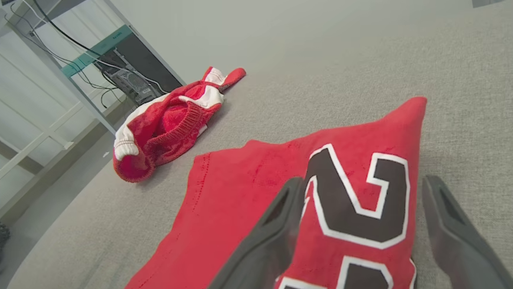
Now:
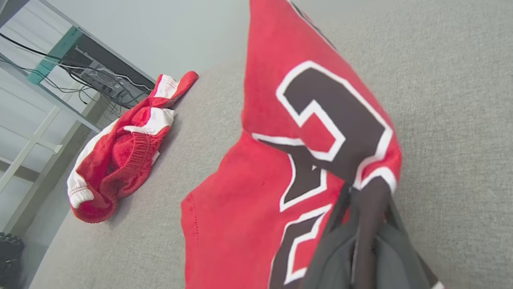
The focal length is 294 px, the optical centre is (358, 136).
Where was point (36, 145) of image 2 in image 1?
[48, 138]
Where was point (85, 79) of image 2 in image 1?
[115, 80]
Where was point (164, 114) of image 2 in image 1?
[218, 93]
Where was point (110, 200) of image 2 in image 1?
[149, 163]
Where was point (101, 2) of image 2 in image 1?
[160, 3]
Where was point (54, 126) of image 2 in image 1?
[71, 122]
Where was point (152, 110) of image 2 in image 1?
[207, 87]
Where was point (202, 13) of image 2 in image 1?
[252, 27]
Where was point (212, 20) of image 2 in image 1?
[259, 35]
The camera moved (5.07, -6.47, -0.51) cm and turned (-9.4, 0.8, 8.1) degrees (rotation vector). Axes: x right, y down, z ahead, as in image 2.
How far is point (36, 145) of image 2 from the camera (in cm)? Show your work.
Same point in image 1: (48, 138)
Lens distortion: too large to triangulate
Depth: about 210.8 cm
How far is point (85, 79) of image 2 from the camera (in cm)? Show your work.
Same point in image 1: (115, 80)
Lens distortion: too large to triangulate
Depth: about 140.2 cm
